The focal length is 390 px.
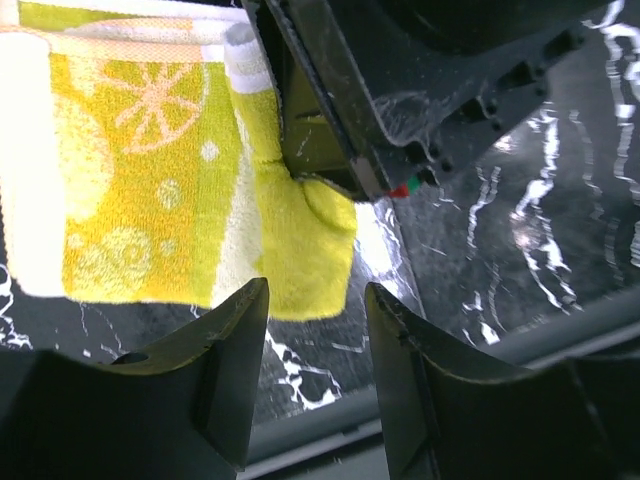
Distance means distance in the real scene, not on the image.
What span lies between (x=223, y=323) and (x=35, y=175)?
12.8cm

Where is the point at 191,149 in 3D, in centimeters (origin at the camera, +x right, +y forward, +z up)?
(-5.7, 16.9, 4.1)

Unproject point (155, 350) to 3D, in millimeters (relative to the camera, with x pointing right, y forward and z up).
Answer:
(-35, 81, -22)

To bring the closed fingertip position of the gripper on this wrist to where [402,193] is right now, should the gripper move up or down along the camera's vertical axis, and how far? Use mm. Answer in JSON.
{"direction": "up", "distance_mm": 31}

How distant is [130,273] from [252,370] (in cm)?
8.7

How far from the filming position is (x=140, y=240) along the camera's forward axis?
174 mm

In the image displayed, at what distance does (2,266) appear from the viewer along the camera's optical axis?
19.1cm

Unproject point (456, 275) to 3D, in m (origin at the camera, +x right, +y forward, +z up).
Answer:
(0.074, 0.213, -0.017)

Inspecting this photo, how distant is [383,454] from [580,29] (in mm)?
236

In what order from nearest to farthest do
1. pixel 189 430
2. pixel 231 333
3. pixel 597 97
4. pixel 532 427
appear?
pixel 532 427
pixel 189 430
pixel 231 333
pixel 597 97

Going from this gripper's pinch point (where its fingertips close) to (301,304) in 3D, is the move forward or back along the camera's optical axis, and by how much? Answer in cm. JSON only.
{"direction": "forward", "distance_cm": 3.5}

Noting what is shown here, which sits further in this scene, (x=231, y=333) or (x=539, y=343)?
(x=539, y=343)

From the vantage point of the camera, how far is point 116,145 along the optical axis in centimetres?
16.5

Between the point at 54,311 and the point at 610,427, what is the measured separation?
23.4 cm

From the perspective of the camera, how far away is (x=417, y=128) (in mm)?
76

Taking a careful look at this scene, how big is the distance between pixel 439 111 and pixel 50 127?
16.2cm

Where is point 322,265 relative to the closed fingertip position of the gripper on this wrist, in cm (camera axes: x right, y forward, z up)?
(0.2, 2.9, 0.9)

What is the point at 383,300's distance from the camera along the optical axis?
0.123 metres

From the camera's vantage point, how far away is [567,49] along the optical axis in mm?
101

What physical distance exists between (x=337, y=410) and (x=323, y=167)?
15.9cm

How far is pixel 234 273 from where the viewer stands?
182 millimetres

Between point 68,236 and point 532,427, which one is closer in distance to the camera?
point 532,427

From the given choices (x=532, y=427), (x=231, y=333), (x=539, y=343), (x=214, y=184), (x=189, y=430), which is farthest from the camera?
(x=539, y=343)

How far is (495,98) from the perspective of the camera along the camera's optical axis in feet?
0.282

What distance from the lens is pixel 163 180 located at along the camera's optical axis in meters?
0.171

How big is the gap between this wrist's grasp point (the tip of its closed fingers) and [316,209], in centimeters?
3.9
